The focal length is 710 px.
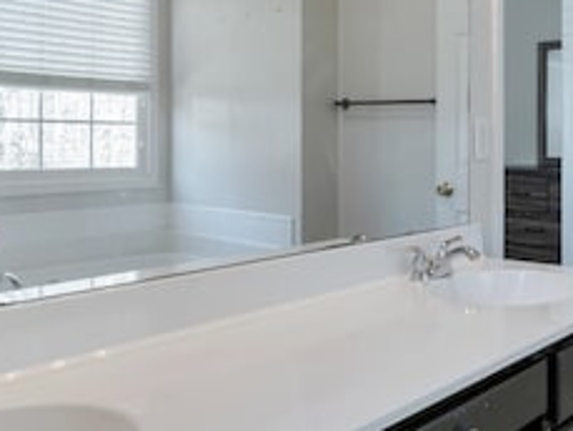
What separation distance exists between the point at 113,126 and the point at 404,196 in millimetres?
808

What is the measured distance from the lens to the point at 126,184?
1.33 metres

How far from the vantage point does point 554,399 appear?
1.28 metres

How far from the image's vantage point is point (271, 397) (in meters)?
0.99

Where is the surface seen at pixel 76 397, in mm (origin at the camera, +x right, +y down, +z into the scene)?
(-265, 231, 1006)

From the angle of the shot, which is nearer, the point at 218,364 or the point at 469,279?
the point at 218,364

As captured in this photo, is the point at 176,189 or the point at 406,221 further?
the point at 406,221

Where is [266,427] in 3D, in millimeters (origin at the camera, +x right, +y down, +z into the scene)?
(-17, 247, 888)

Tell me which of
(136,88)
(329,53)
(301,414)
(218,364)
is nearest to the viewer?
(301,414)

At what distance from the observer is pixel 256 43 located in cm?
151

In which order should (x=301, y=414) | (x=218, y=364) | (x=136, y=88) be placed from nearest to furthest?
(x=301, y=414)
(x=218, y=364)
(x=136, y=88)

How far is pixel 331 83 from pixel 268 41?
209 millimetres

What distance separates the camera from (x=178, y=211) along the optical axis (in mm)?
1374

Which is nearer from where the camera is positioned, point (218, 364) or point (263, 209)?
point (218, 364)

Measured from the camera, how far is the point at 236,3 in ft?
4.80

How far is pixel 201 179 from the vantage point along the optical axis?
1404 mm

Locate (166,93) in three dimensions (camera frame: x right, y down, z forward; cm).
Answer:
(-22, -23, 137)

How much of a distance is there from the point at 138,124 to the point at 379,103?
2.19 feet

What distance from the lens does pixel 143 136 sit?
4.43ft

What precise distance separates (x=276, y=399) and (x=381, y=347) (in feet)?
0.96

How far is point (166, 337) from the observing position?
4.18 feet

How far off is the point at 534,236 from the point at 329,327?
2.35 metres

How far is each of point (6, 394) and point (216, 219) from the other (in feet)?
1.68
